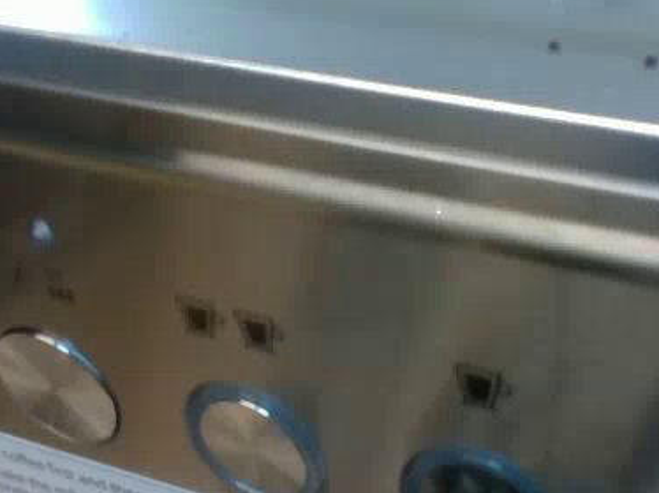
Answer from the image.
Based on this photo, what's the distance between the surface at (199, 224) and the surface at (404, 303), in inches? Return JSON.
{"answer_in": 1}
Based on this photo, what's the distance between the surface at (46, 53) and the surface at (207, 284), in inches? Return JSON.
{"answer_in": 1}
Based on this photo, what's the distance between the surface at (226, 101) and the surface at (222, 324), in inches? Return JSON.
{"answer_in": 1}
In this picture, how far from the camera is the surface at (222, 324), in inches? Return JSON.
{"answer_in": 5}
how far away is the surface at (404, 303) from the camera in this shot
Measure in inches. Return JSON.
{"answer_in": 4}
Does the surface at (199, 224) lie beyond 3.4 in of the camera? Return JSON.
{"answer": true}
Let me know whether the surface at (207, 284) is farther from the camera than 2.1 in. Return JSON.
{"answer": true}
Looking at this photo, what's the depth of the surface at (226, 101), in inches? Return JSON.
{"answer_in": 4}
